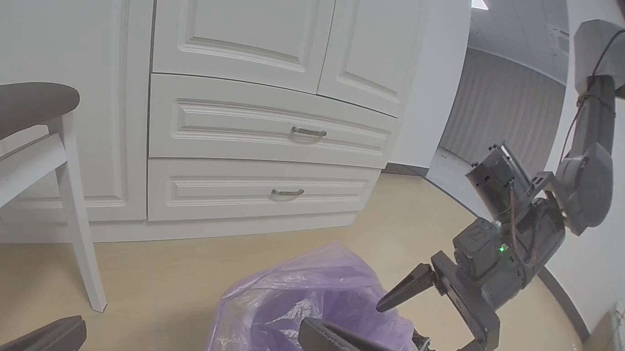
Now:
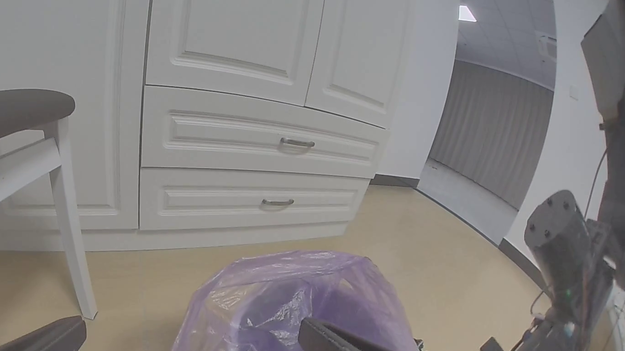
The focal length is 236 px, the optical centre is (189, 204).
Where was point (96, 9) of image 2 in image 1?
out of view
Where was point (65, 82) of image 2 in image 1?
[70, 73]
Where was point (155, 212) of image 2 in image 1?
[164, 202]
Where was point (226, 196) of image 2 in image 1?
[236, 186]
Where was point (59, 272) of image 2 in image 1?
[68, 264]
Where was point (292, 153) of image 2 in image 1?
[303, 142]
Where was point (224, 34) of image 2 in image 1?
[234, 20]
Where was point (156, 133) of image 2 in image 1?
[164, 123]
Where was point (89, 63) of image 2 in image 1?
[93, 52]
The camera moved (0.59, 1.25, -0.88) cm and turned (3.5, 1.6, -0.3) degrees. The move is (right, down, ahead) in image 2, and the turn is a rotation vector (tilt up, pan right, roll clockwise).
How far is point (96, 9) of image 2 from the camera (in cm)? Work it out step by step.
In image 1: out of view, so can't triangulate
Depth by eye ≈ 35.2 cm
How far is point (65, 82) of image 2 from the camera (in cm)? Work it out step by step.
In image 1: (70, 73)
Lens distortion: too large to triangulate
Depth by eye ≈ 41.0 cm
